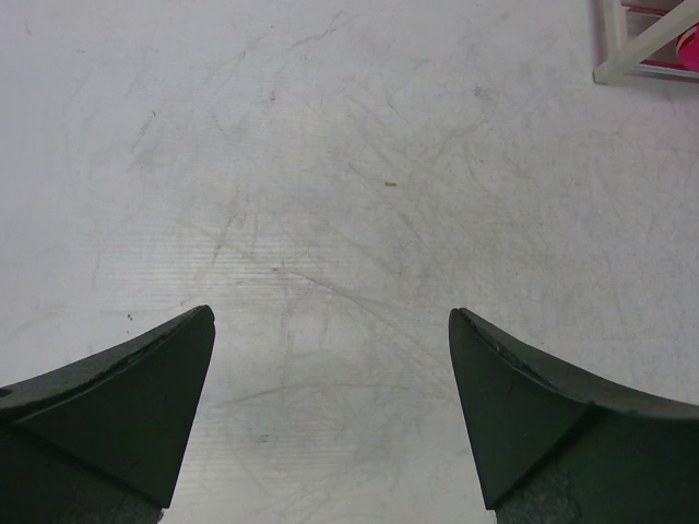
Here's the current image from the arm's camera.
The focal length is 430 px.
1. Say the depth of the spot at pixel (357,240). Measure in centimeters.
36.0 cm
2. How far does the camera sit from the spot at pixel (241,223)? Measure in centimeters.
34.4 cm
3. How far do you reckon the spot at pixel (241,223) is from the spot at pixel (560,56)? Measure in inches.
13.9 in
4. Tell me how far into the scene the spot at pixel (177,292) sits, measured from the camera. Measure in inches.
12.9 in
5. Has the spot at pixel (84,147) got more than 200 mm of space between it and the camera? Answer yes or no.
yes
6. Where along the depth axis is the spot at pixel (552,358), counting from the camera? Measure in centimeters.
9.8 cm
